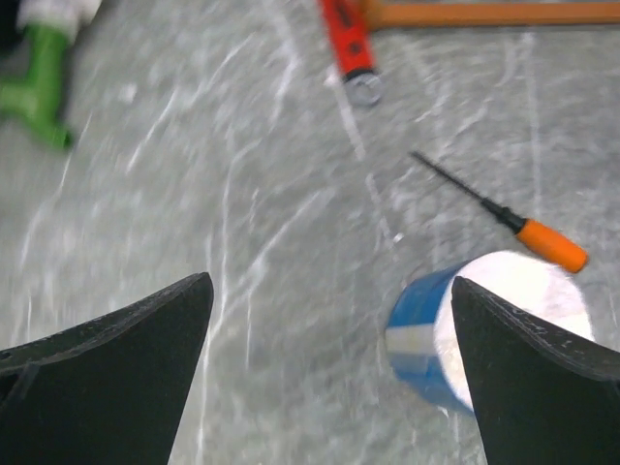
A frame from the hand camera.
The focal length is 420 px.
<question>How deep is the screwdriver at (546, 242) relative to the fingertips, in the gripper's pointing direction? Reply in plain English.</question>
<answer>That'd be 0.151 meters.</answer>
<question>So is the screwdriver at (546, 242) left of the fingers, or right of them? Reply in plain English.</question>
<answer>Going by the photo, right.</answer>
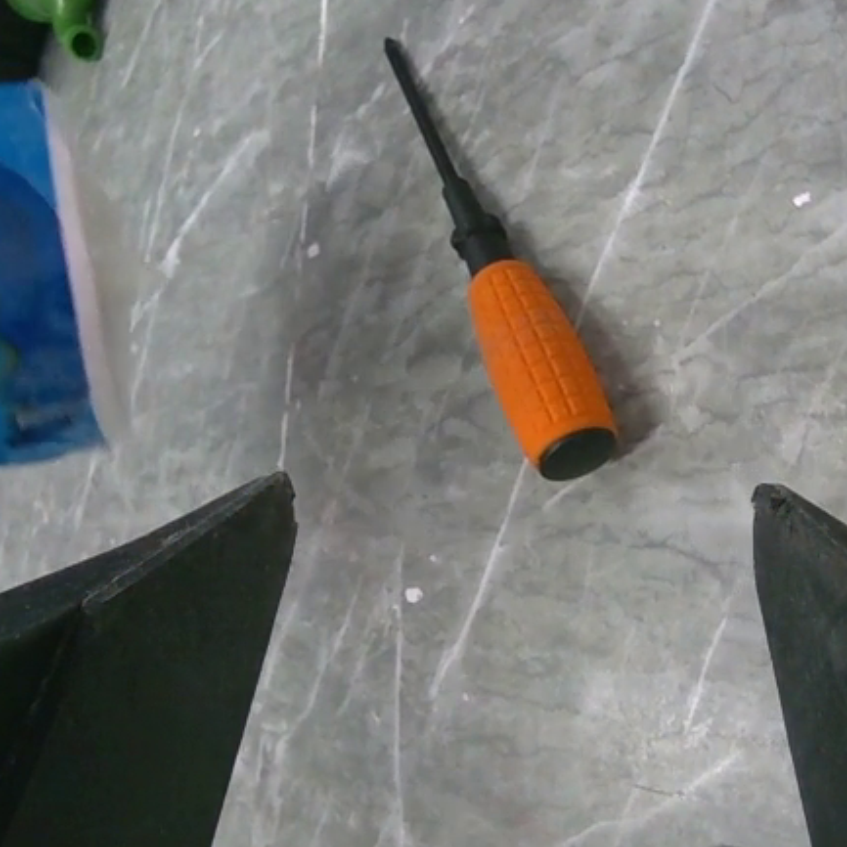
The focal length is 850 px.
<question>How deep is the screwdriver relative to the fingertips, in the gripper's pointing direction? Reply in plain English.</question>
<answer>That'd be 0.061 meters.</answer>
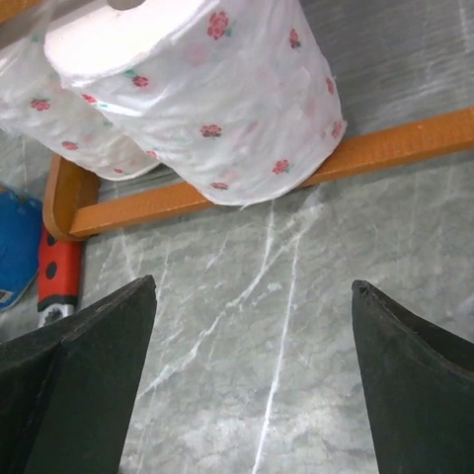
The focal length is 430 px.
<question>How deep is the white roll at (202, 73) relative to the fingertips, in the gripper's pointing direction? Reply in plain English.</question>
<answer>That'd be 0.071 meters.</answer>
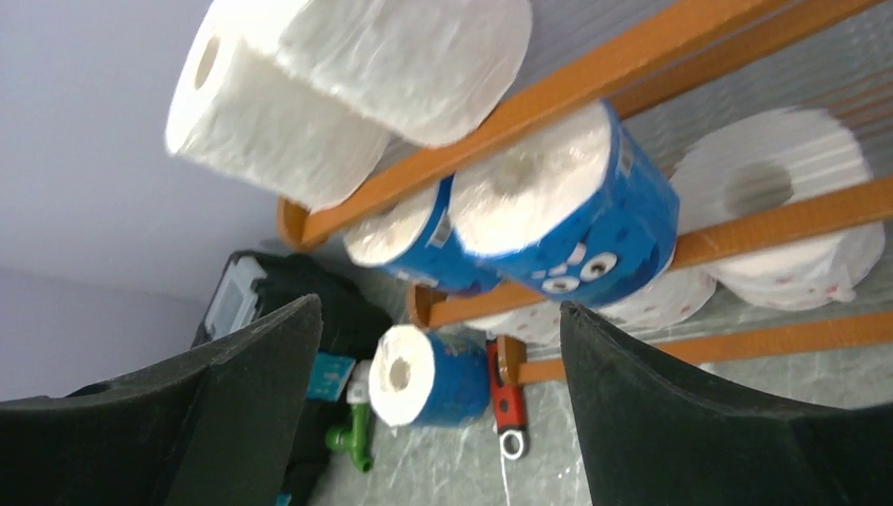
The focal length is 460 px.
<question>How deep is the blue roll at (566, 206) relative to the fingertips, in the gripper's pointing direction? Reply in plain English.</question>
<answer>That'd be 0.081 meters.</answer>
